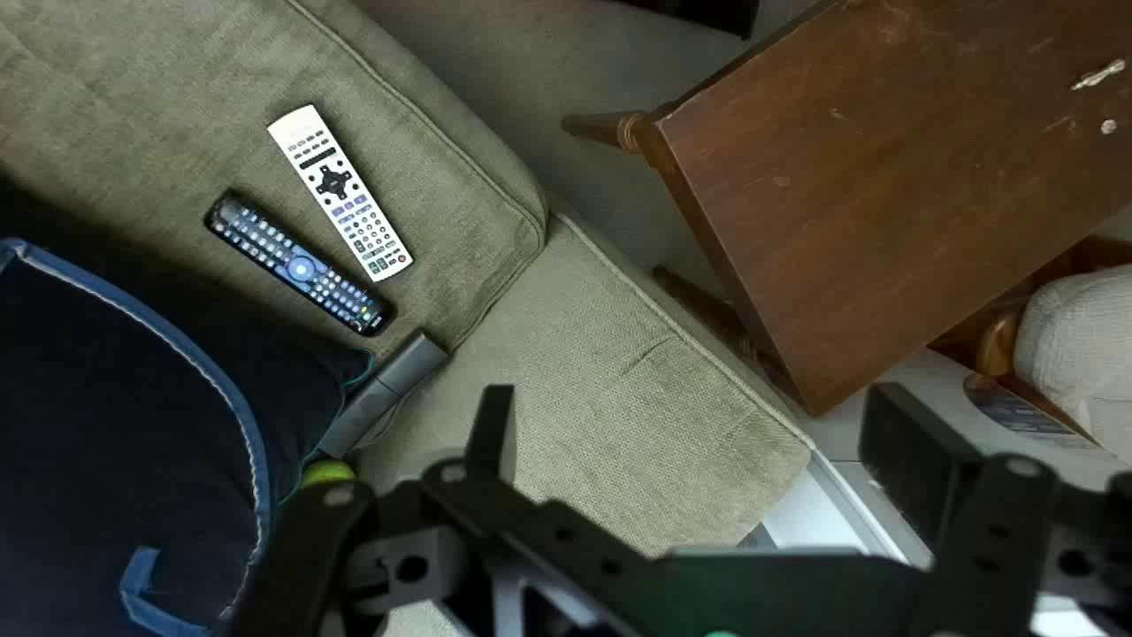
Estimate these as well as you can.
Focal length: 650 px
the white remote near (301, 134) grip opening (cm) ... 5.0
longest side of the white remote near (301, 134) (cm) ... 19.1
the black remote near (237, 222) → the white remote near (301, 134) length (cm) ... 11.2
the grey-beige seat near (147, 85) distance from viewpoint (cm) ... 62.6
